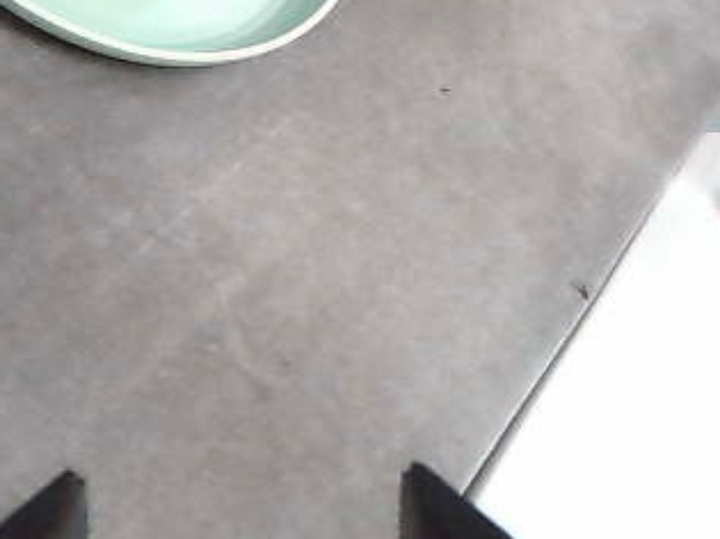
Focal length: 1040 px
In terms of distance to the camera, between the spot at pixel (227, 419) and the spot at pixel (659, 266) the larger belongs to the spot at pixel (659, 266).
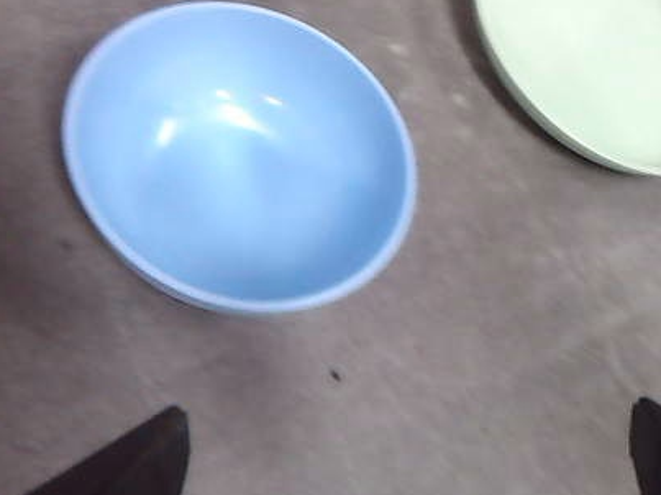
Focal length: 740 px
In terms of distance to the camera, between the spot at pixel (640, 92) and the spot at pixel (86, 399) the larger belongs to the spot at pixel (640, 92).
